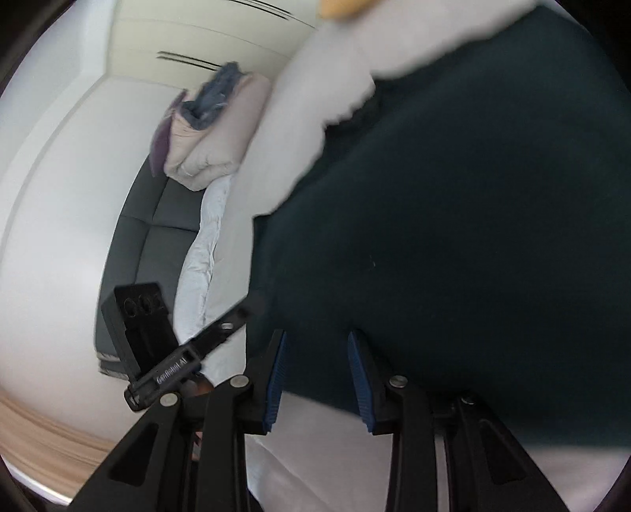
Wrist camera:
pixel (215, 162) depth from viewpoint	101 cm
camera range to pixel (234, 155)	101 cm
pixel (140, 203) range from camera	122 cm
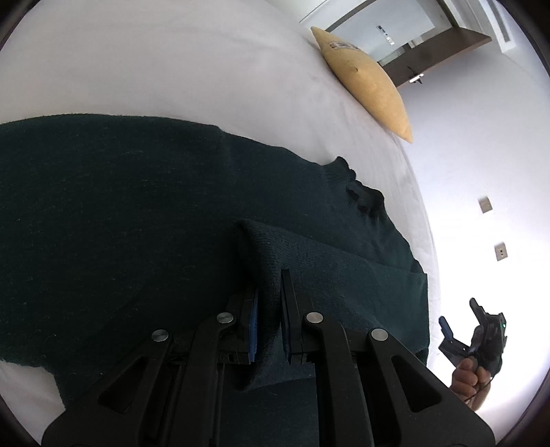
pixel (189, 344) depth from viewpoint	7 cm
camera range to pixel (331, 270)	18 cm
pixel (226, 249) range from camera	14 cm
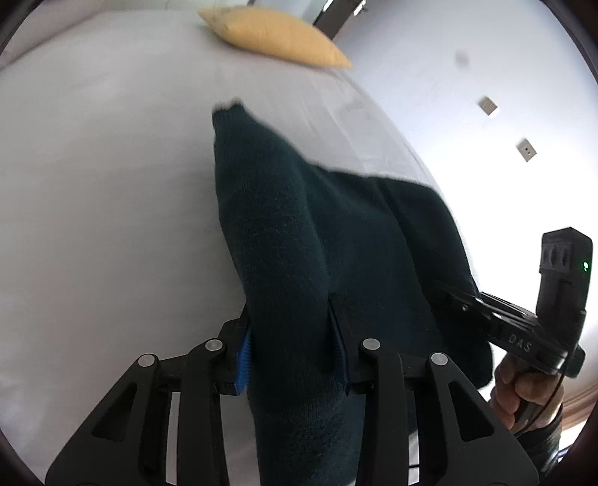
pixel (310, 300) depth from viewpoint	10 cm
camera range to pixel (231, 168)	13 cm
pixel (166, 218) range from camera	19 cm
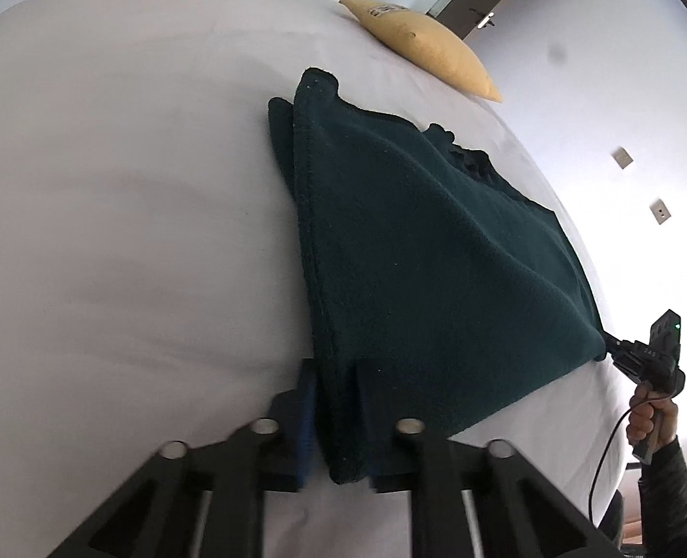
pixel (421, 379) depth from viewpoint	15 cm
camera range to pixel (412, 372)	15 cm
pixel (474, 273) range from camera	19 cm
